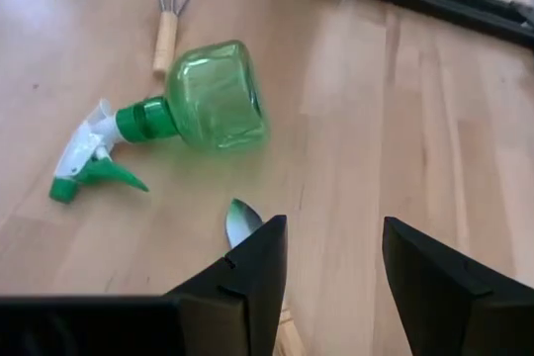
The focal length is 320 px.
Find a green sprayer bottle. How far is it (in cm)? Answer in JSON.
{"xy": [207, 110], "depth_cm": 24.3}
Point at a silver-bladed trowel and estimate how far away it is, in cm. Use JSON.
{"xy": [244, 222], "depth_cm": 26.9}
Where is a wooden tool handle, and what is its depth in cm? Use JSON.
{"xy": [165, 43], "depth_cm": 32.6}
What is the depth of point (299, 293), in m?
0.253
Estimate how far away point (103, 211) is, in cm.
24.8
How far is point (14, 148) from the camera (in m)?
0.255
